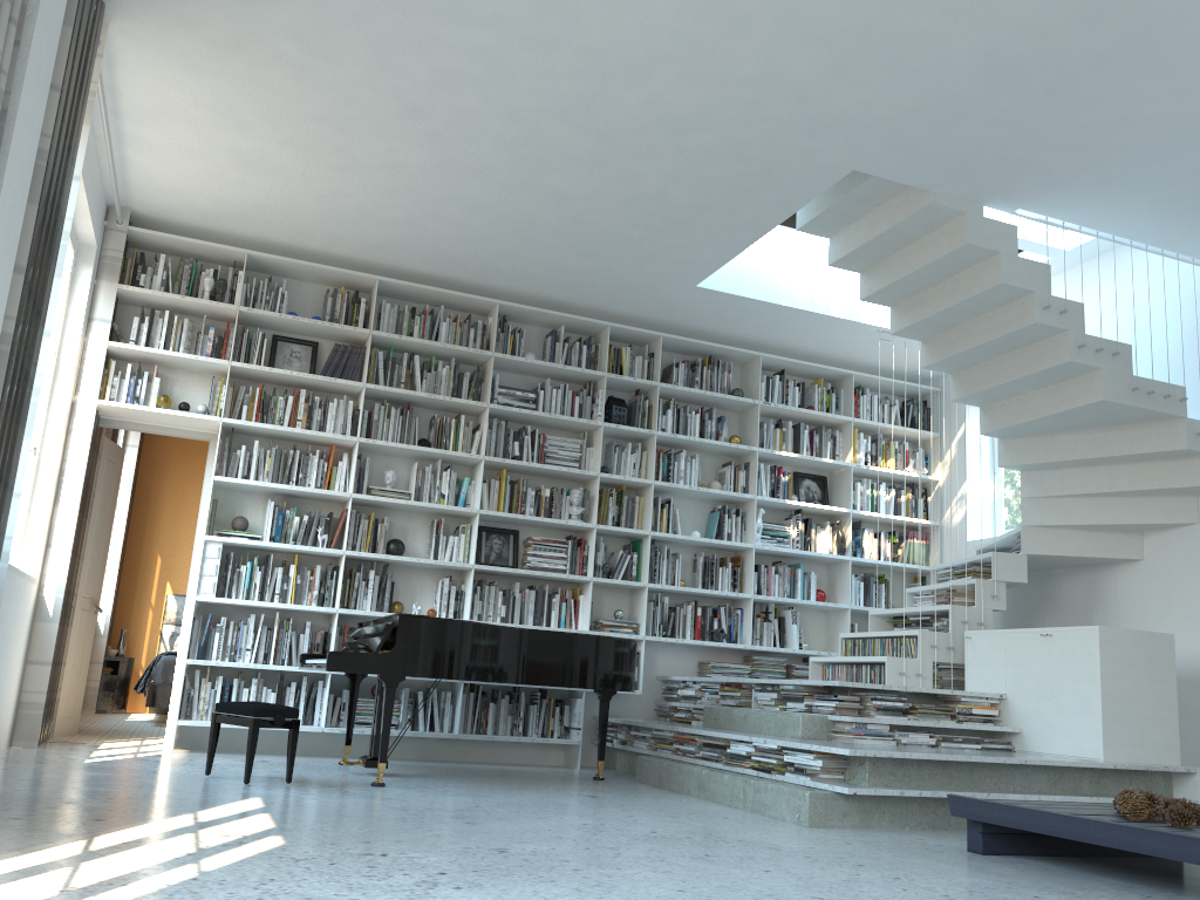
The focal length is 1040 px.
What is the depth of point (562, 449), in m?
7.437
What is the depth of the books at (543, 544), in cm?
728.3
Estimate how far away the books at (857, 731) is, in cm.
543.5
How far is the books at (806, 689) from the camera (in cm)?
592.0
